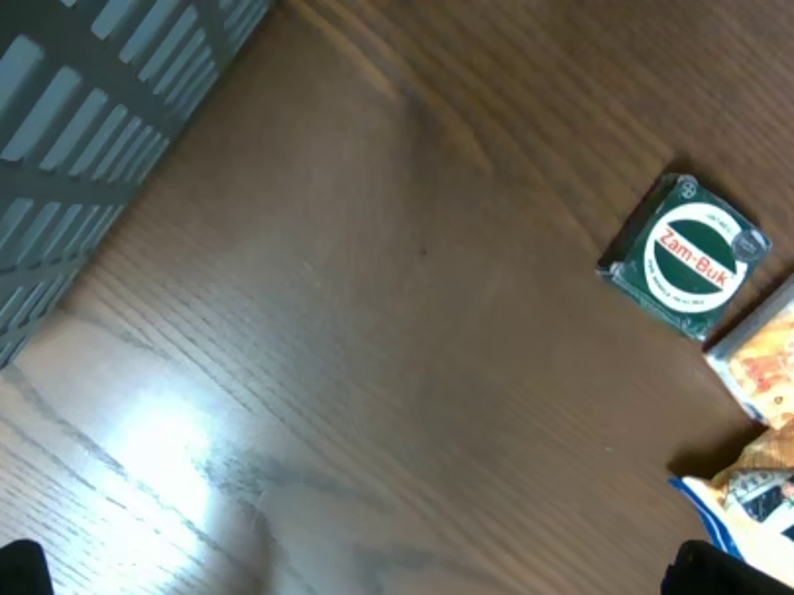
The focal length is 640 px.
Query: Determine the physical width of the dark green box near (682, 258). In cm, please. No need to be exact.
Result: 7
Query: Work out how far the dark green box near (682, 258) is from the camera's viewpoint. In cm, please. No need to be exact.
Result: 33
